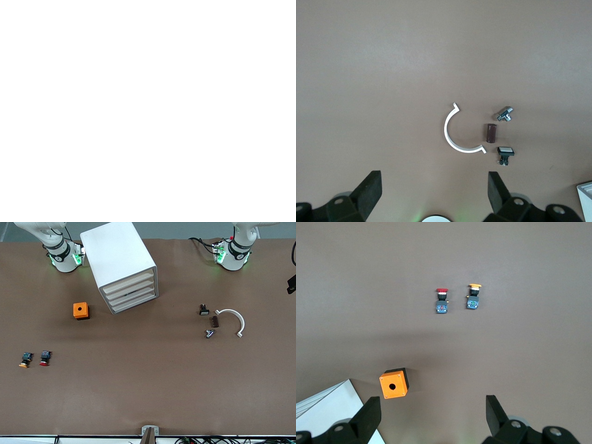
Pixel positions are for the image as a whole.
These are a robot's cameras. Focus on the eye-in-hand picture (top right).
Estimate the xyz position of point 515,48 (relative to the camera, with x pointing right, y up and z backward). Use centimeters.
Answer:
(22.6, 19.7, -56.6)

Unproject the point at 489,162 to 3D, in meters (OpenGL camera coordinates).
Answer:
(0.161, -0.181, -0.639)

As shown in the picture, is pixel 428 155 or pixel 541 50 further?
pixel 428 155

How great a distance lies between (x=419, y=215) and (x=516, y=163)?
0.425 m

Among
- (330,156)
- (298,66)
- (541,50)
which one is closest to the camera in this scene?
(541,50)

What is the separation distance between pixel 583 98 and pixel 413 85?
558mm

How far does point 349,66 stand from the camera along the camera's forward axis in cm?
61.2

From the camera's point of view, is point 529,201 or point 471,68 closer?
point 471,68

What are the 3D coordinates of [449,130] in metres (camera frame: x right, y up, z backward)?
(0.019, -0.067, -0.628)

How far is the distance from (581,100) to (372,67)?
2.289ft

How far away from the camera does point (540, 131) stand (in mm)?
607

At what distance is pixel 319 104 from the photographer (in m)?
0.644

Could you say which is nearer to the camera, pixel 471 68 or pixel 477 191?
pixel 471 68

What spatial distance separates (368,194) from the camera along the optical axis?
127 millimetres

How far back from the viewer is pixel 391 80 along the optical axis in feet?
2.008

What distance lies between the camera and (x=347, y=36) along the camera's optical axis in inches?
23.45

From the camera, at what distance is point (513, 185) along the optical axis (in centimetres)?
64.8

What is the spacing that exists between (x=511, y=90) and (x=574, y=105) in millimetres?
215

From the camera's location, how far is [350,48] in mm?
601

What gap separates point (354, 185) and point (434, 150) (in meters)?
0.350

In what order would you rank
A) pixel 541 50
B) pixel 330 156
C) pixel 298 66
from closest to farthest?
pixel 541 50
pixel 298 66
pixel 330 156

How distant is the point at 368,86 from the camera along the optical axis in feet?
2.036

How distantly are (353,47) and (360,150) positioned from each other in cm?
35.8
